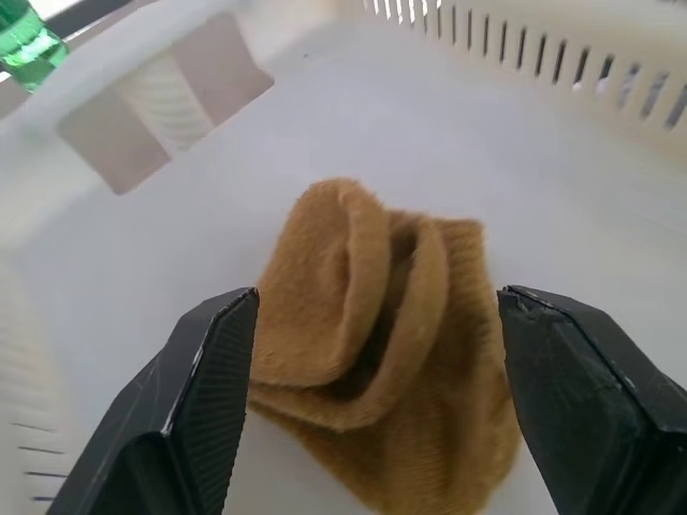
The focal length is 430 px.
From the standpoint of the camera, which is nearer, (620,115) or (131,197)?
(620,115)

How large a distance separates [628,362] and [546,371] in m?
0.014

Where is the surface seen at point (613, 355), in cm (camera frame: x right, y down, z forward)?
(4.2, 1.5, 6.4)

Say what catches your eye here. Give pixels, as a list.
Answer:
- mustard sock (375, 353)

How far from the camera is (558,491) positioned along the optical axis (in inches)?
2.77

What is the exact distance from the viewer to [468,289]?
129 millimetres

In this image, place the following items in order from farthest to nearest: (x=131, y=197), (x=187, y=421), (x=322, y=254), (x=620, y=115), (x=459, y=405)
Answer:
1. (x=131, y=197)
2. (x=620, y=115)
3. (x=322, y=254)
4. (x=459, y=405)
5. (x=187, y=421)

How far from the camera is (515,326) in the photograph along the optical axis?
0.288 feet

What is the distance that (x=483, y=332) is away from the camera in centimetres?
11.8

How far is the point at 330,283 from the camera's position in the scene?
0.437 ft

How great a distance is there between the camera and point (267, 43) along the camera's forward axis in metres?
0.252

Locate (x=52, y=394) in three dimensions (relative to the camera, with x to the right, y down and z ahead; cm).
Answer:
(-11.4, 5.4, 16.7)

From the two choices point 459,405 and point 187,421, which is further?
point 459,405

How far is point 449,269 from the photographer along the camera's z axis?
0.132 m

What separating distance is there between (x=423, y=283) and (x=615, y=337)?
55mm

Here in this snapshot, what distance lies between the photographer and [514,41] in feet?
0.634

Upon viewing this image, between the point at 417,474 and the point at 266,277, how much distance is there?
0.074 metres

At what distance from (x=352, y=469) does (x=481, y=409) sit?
3.9cm
